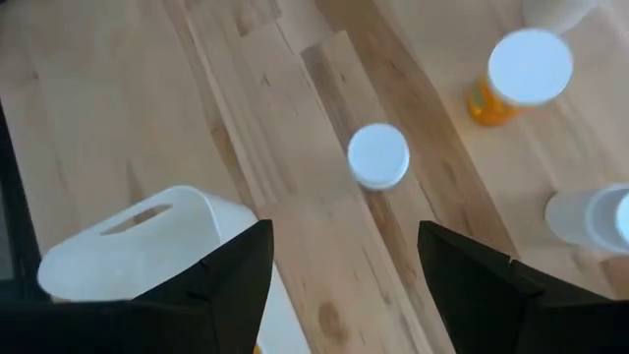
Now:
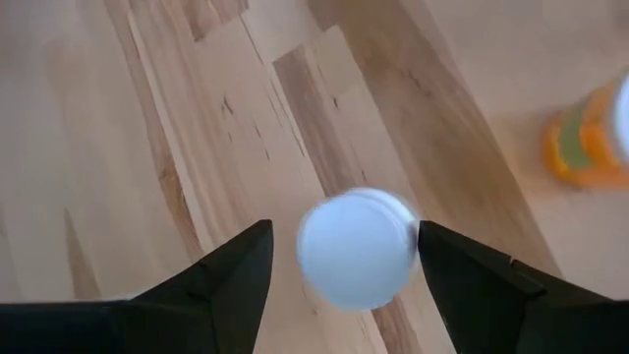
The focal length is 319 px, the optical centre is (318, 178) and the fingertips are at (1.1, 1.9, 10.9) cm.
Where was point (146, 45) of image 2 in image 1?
[200, 38]
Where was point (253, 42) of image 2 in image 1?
[285, 39]
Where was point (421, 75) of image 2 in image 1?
[396, 62]
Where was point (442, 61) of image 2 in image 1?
[409, 53]
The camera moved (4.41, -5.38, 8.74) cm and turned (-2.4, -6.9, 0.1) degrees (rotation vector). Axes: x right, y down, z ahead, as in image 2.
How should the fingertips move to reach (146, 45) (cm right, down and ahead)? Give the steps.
In image 1: (200, 38)
Lens distortion: small
Corrected for the turn = (200, 38) rotated by (2.4, 6.9, -0.1) degrees = (240, 27)
Disparity in x = 240 - 146 = 94 px
Pixels from centre = 240 - 318 = -78 px
Depth = (focal length · move right - pixels from centre · move ahead) / disparity = (319 · 4.41 - (-78) · 8.74) / 94 = (1406.79 - (-681.72)) / 94 = 2088.51 / 94 = 22.2 cm
Right of the camera ≈ -12.1 cm
Down from the camera ≈ -9.4 cm
From the fingertips = (right, down, depth) - fingertips = (-12.1, -9.4, 22.2) - (1.1, 1.9, 10.9) = (-13.2, -11.3, 11.3) cm
Would closing now pinch that exact spot? no
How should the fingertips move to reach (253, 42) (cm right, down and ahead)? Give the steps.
In image 1: (285, 39)
Lens distortion: small
Corrected for the turn = (285, 39) rotated by (2.4, 6.9, -0.1) degrees = (323, 24)
Disparity in x = 323 - 253 = 70 px
Pixels from centre = 323 - 318 = 5 px
Depth = (focal length · move right - pixels from centre · move ahead) / disparity = (319 · 4.41 - 5 · 8.74) / 70 = (1406.79 - 43.7) / 70 = 1363.09 / 70 = 19.5 cm
Right of the camera = (x - centre x) · depth / focal length = (253 - 318) · 19.5 / 319 = -4.0 cm
Down from the camera = (y - centre y) · depth / focal length = (42 - 178) · 19.5 / 319 = -8.3 cm
From the fingertips = (right, down, depth) - fingertips = (-4.0, -8.3, 19.5) - (1.1, 1.9, 10.9) = (-5.1, -10.2, 8.6) cm
Would closing now pinch that exact spot? no
